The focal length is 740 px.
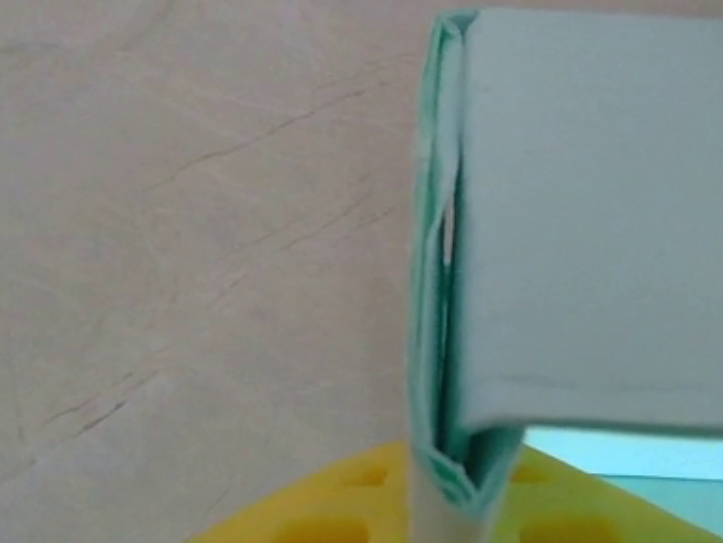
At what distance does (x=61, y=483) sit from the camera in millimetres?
132

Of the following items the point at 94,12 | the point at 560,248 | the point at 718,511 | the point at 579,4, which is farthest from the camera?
the point at 579,4

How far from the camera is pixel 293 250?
0.166 metres

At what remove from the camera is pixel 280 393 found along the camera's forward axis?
147 millimetres

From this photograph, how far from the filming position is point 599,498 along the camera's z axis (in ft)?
0.243

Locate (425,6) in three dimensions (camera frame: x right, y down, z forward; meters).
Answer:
(0.020, -0.085, 0.230)

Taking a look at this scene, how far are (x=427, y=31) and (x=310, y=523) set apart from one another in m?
0.179

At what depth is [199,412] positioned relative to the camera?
0.142 meters

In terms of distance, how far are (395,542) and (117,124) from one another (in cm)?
13.9

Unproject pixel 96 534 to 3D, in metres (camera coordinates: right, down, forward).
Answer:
(-0.042, 0.042, 0.128)

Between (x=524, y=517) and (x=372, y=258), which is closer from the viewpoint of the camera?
(x=524, y=517)

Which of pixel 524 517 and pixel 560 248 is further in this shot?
pixel 524 517

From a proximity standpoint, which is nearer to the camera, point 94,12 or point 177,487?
point 177,487

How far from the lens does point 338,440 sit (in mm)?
143

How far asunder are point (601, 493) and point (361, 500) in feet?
0.082

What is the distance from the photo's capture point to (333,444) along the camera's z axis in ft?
0.467

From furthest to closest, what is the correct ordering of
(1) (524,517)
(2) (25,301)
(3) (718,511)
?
(2) (25,301), (3) (718,511), (1) (524,517)

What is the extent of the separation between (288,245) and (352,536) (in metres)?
0.100

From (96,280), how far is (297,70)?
82 mm

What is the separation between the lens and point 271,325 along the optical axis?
0.508 feet

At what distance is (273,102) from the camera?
0.632 feet

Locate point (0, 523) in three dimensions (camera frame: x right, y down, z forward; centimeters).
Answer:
(-5.7, 4.0, 12.7)

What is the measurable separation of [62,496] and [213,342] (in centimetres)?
3.7
